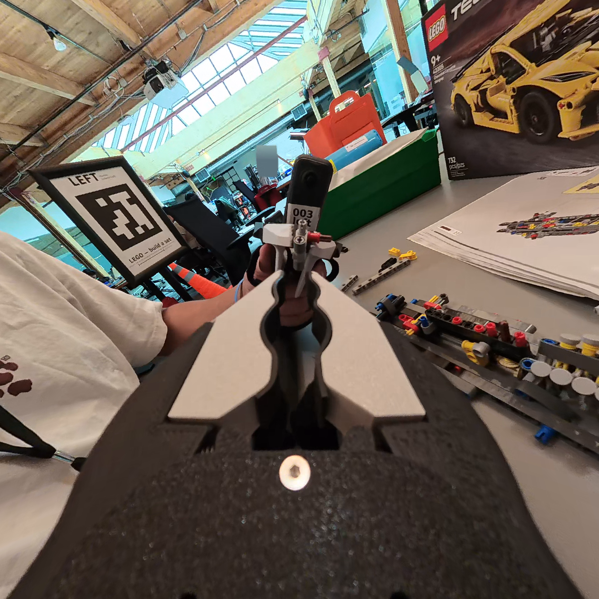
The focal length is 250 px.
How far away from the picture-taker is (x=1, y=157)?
4003mm

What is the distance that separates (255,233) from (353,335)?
0.18 meters

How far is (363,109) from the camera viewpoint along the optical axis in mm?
1252

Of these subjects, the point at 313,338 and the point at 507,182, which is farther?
the point at 507,182

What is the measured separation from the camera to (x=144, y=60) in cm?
379.8

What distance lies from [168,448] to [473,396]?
0.617 feet

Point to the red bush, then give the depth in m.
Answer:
(313, 236), 0.163 m

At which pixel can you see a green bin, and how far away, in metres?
[382, 181], 0.508 metres

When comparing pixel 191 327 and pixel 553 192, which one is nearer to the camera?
pixel 553 192

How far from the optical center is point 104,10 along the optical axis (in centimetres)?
292.6

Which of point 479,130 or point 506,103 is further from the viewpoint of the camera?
point 479,130

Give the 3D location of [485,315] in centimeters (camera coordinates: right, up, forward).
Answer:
(15.2, -1.3, 20.5)

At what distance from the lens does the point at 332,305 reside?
10.5cm

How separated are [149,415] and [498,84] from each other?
0.54 metres

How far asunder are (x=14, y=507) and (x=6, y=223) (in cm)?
693.1

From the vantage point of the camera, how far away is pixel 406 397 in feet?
0.22

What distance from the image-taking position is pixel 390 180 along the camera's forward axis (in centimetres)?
51.0

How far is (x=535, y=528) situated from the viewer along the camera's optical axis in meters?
0.05

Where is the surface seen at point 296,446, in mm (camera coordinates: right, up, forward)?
(-2, -115, 197)

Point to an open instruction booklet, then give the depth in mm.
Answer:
(518, 233), 277 mm
